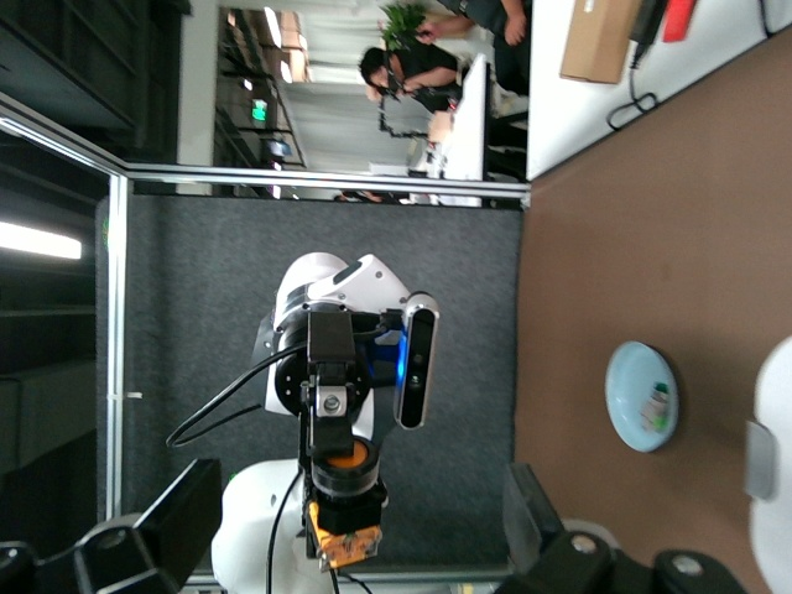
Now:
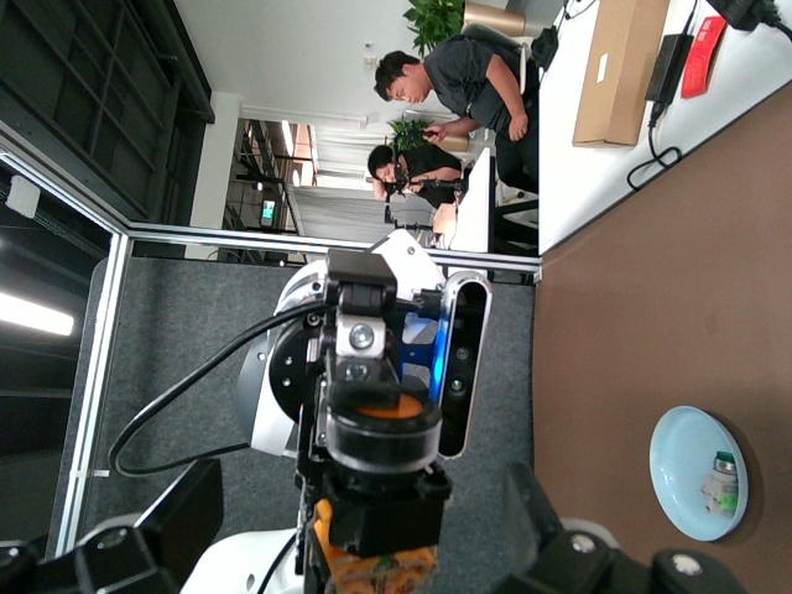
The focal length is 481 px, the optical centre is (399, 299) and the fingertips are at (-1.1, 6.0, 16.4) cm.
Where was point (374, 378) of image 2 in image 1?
[338, 437]
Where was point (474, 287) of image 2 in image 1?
[425, 313]
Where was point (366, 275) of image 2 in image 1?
[334, 355]
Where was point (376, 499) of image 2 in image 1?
[342, 507]
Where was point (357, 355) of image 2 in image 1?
[329, 416]
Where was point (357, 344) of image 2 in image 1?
[329, 407]
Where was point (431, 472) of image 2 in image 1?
[378, 485]
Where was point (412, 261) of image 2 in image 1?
[379, 284]
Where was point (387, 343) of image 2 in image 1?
[349, 398]
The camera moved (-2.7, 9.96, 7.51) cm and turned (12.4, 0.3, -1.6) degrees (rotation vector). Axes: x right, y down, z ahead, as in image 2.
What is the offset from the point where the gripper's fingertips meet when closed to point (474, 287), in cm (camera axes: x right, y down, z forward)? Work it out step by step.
Match in image 1: (425, 313)
Lens distortion: small
With the camera's turn undone = (425, 313) rotated by (-12.4, -0.3, 1.6) degrees = (421, 420)
Shift in y = 420 − 287 = 133 px
Pixels from centre = 420 − 299 = 121 px
Depth = (focal length × move down − pixels from centre × move ahead) / shift = (481 × 9.96 − 121 × 7.51) / 133 = (4790.76 − 908.71) / 133 = 3882.05 / 133 = 29.2 cm
Right of the camera = (x − centre x) × depth / focal length = (474 − 399) × 29.2 / 481 = 4.6 cm
Down from the camera = (y − centre y) × depth / focal length = (287 − 299) × 29.2 / 481 = -0.7 cm
From the fingertips = (right, down, depth) − fingertips = (4.6, -0.7, 29.2) − (-1.1, 6.0, 16.4) = (5.7, -6.7, 12.8) cm
Between the fingers? no
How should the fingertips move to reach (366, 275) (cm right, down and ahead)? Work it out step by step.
Match in image 1: (334, 355)
Lens distortion: small
With the camera's turn undone = (334, 355) rotated by (-12.4, -0.3, 1.6) degrees = (325, 463)
Shift in y = 463 − 275 = 188 px
Pixels from centre = 463 − 299 = 164 px
Depth = (focal length × move down − pixels from centre × move ahead) / shift = (481 × 9.96 − 164 × 7.51) / 188 = (4790.76 − 1231.64) / 188 = 3559.12 / 188 = 18.9 cm
Right of the camera = (x − centre x) × depth / focal length = (366 − 399) × 18.9 / 481 = -1.3 cm
Down from the camera = (y − centre y) × depth / focal length = (275 − 299) × 18.9 / 481 = -0.9 cm
From the fingertips = (right, down, depth) − fingertips = (-1.3, -0.9, 18.9) − (-1.1, 6.0, 16.4) = (-0.2, -6.9, 2.5) cm
Between the fingers? no
